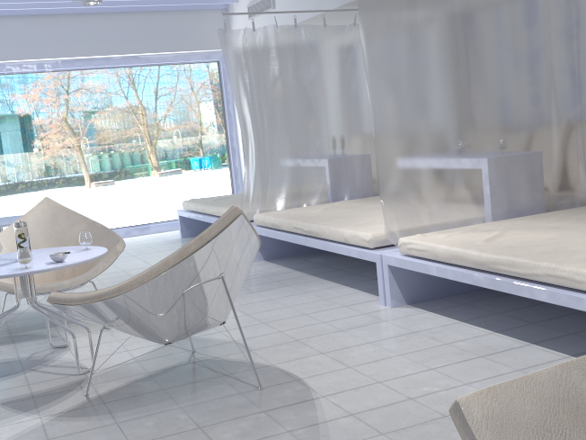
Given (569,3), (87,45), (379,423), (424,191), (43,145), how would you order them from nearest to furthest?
(379,423) → (424,191) → (569,3) → (87,45) → (43,145)

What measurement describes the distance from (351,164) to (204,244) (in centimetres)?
385

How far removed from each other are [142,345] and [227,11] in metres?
5.85

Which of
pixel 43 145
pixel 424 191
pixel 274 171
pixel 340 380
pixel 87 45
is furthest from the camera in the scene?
pixel 43 145

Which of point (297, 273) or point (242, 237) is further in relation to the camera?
point (297, 273)

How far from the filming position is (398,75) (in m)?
4.39

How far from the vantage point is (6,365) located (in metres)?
4.05

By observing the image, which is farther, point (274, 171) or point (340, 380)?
point (274, 171)

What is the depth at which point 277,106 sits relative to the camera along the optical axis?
21.3 feet

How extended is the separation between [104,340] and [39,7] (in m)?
4.83

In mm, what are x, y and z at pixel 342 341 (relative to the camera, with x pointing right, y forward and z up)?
(242, 3841, -587)

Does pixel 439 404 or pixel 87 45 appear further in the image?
pixel 87 45

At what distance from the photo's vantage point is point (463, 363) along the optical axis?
3.31m

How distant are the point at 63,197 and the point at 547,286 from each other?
8168 millimetres

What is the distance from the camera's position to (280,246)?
257 inches

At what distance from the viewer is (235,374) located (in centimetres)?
349

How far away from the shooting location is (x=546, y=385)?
1.67m

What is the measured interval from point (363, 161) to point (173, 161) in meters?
4.60

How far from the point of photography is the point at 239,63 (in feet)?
20.8

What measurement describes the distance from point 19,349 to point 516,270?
267cm

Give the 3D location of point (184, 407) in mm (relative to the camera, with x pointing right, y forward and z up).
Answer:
(-426, 3143, -736)

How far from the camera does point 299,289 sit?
204 inches

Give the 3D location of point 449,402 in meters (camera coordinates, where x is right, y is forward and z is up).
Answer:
(0.57, 2.88, -0.66)
